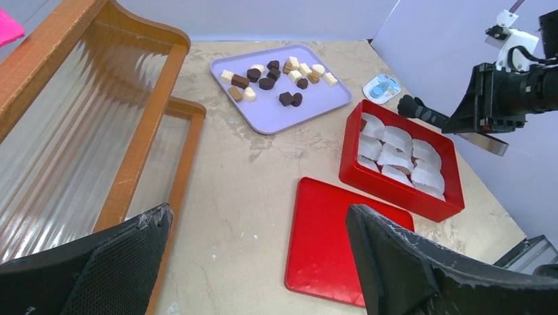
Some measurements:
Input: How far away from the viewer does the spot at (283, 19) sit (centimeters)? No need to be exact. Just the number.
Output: 76
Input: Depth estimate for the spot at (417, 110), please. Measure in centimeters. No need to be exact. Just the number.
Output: 57
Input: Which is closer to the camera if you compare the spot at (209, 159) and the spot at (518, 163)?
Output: spot at (209, 159)
